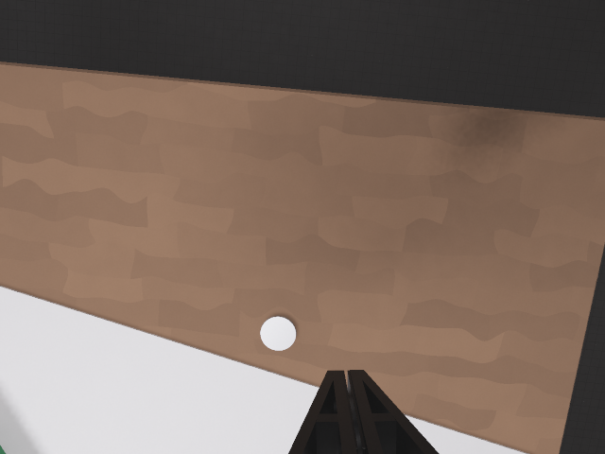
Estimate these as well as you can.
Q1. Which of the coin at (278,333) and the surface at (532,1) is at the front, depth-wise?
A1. the coin at (278,333)

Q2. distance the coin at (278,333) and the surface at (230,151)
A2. 110 millimeters

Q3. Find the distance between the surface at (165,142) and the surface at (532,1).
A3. 1049 millimeters

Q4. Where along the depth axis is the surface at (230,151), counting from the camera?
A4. 207 millimeters

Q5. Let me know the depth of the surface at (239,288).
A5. 218 millimeters

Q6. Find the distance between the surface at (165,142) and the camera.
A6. 207 millimeters

